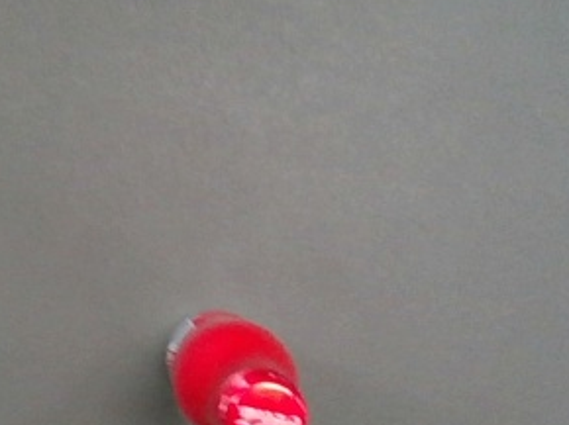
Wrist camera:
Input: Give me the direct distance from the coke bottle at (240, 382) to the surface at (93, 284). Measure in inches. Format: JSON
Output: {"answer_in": 7.4}
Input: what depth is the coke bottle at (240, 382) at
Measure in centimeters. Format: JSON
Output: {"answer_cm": 24.5}
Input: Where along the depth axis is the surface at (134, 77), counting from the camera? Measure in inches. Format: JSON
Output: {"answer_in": 16.7}
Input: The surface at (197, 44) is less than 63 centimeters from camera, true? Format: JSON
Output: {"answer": true}
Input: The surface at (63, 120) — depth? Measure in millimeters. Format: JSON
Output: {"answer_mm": 414}
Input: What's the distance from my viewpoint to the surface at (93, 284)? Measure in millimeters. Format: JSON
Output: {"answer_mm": 409}
